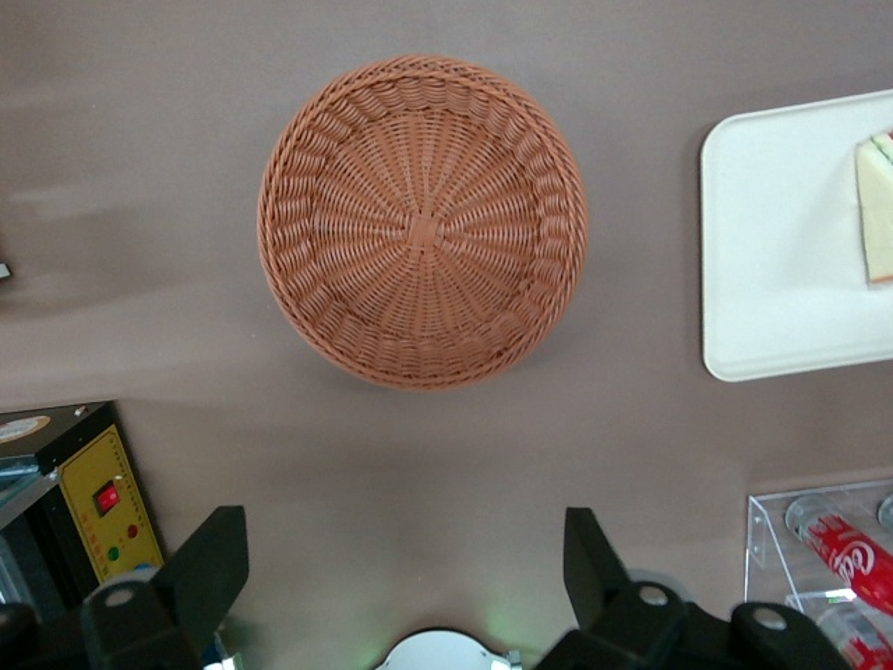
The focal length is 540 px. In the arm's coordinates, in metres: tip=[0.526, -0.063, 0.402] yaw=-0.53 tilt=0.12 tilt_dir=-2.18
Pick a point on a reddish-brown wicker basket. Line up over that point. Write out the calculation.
Reddish-brown wicker basket: pixel (423, 203)
Where the gripper would land: (439, 284)
Gap right in the picture: about -0.014 m
Gap up in the picture: about 0.079 m
Picture right, in the arm's axes = (cos(yaw), sin(yaw)) = (cos(-0.53), sin(-0.53)) = (0.863, -0.506)
Picture up, in the arm's axes = (-sin(yaw), cos(yaw)) = (0.506, 0.863)
Move = gap right * picture right + gap up * picture up = -0.014 * (0.863, -0.506) + 0.079 * (0.506, 0.863) = (0.028, 0.075) m
New position = tip + move = (0.526, -0.063) + (0.028, 0.075) = (0.554, 0.012) m
Length of the move = sqrt(0.028^2 + 0.075^2) = 0.080 m
Already lined up (within 0.02 m)? 0.080 >= 0.02, so no
